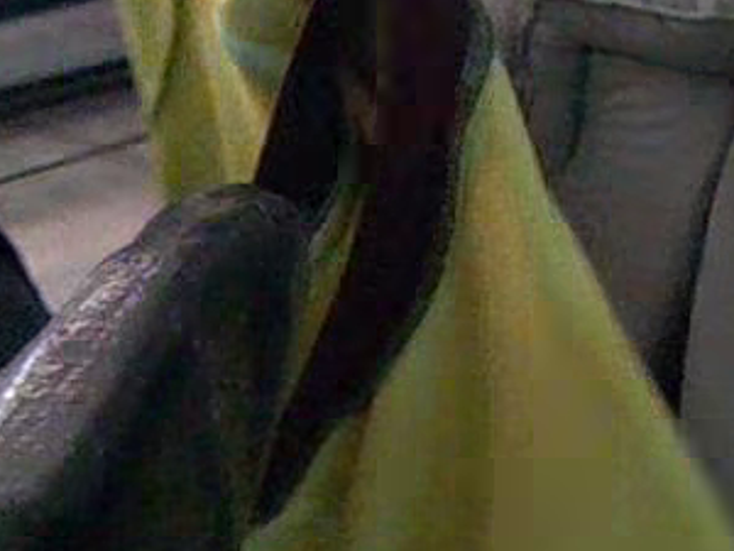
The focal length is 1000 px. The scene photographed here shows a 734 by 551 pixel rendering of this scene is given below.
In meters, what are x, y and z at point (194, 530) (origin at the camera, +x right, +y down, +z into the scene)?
(-0.012, 0.019, 0.079)

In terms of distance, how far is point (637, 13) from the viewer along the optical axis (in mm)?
679

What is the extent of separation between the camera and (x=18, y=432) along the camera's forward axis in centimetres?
6.6

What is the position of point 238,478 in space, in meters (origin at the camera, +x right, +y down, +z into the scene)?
(-0.010, 0.017, 0.087)

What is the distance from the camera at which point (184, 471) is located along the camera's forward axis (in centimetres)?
7.5

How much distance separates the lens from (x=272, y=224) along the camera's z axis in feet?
0.305

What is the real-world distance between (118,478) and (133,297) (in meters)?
0.015

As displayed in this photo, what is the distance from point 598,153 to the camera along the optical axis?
0.794 m

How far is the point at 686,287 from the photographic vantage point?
2.551ft

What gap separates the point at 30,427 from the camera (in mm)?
66

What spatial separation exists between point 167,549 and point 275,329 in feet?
0.077

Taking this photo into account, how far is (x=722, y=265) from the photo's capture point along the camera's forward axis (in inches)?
28.30

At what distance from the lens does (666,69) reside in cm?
69.6

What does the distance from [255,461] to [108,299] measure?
0.076 ft

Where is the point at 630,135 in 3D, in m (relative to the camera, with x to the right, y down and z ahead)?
(0.205, -0.109, 0.754)
